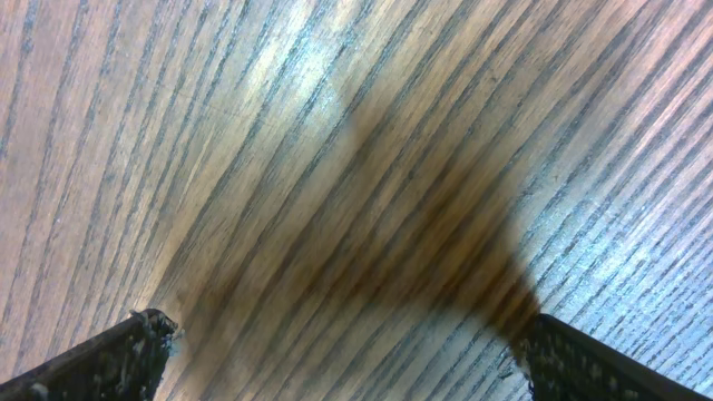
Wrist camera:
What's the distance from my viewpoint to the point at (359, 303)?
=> About 100 mm
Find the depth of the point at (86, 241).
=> About 105 mm
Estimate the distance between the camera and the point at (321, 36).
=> About 85 mm
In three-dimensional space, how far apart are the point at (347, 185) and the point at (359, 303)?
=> About 33 mm
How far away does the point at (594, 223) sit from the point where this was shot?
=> About 88 mm
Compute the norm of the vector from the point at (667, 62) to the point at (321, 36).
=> About 77 mm
